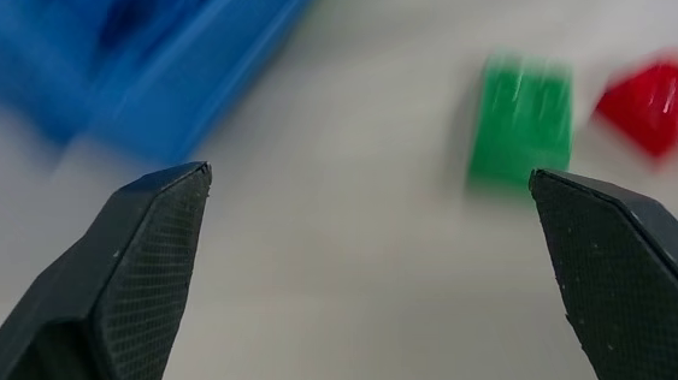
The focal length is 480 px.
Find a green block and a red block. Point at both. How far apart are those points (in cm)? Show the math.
Green block: pixel (524, 119), depth ≈ 17.6 cm
Red block: pixel (664, 108), depth ≈ 17.7 cm
Gap in the image plane ≈ 5.4 cm
Depth gap = 17.7 - 17.6 = 0.1 cm
Straight-line distance = √(gap in the image plane² + depth gap²) = √(5.4² + 0.1²) = 5.4 cm
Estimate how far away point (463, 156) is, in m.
0.184
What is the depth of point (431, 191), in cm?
17.5
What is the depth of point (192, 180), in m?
0.091
